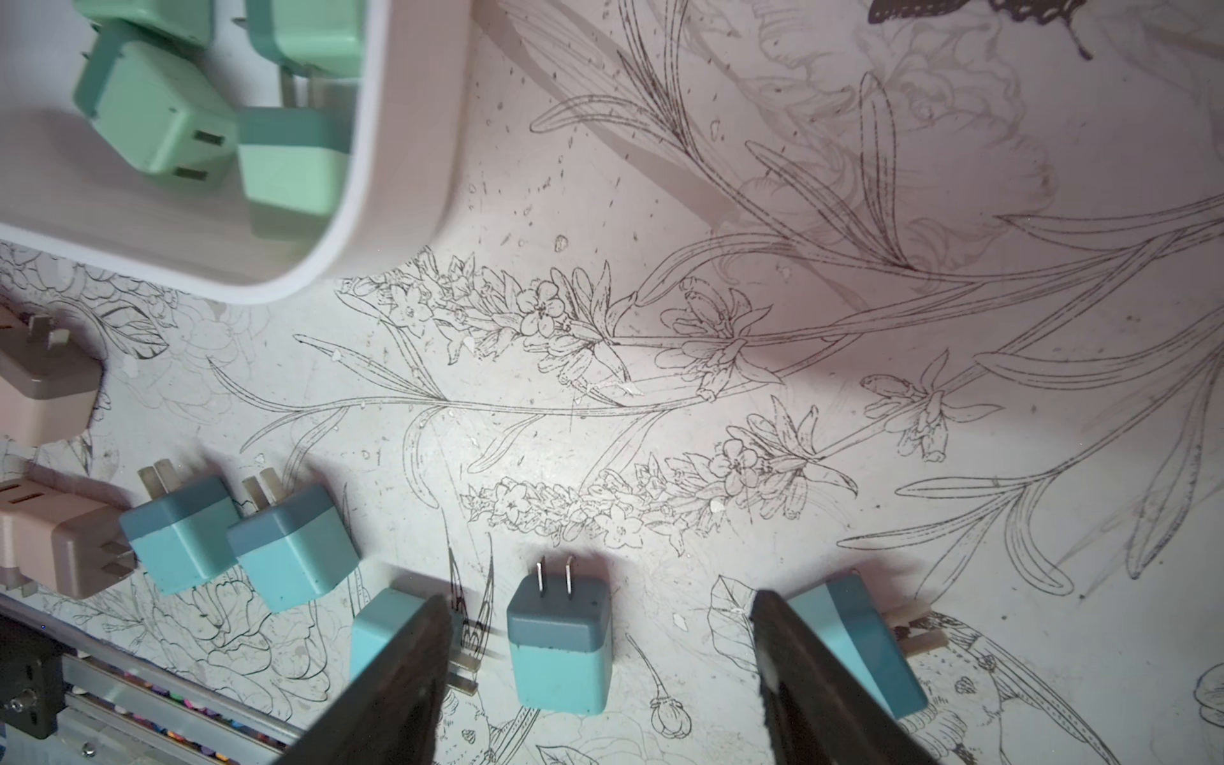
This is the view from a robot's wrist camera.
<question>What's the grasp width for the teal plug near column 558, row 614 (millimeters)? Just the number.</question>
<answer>43</answer>
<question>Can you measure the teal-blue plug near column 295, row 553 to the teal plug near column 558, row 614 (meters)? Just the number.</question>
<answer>0.125</answer>
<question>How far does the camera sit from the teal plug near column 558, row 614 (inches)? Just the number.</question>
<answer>7.0</answer>
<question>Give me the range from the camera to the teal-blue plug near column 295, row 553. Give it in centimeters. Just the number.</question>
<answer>19.6</answer>
